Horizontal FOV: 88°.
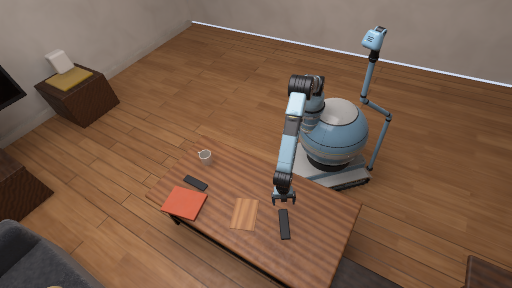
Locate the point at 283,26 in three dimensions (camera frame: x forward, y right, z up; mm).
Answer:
(4060, 422, 1804)

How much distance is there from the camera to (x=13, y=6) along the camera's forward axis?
2795 mm

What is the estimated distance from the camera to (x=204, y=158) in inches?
76.79

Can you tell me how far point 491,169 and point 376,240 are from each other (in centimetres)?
129.9

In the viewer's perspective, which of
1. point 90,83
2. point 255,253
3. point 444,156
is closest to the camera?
point 255,253

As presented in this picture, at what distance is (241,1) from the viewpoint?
4155 millimetres

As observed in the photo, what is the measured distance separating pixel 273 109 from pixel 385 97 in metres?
1.307

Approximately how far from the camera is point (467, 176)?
229.9cm

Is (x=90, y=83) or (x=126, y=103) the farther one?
(x=126, y=103)

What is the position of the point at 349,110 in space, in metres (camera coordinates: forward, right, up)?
(1.894, 0.670, 0.240)

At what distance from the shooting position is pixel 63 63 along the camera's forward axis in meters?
3.081

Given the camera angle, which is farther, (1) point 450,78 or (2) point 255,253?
(1) point 450,78

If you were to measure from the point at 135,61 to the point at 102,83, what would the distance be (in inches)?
44.43

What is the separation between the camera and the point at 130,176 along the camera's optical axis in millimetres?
2637

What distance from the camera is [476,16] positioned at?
2779 mm

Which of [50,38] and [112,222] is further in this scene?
[50,38]

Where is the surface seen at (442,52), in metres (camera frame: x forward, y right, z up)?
(3.167, 2.233, 1.095)

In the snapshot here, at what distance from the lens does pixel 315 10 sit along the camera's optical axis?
363.4cm

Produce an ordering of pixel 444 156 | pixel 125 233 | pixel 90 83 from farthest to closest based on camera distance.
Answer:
1. pixel 90 83
2. pixel 444 156
3. pixel 125 233

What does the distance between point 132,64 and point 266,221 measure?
3588 mm

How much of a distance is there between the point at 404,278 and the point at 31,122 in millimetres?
4197

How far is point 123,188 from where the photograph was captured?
8.356ft

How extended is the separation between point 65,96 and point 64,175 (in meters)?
0.864
